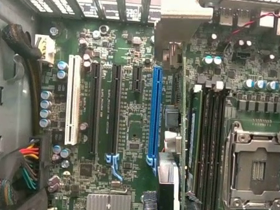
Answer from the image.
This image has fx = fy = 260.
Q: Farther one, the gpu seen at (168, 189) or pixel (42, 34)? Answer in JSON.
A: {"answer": "pixel (42, 34)"}
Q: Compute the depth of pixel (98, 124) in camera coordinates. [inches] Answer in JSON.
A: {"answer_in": 10.3}
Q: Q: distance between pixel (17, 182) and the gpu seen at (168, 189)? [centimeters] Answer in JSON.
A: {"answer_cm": 14.2}
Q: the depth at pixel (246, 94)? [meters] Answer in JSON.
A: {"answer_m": 0.264}
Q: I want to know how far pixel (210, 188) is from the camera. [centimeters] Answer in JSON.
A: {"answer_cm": 26.0}
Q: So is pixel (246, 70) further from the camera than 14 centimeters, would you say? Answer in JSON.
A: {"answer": true}
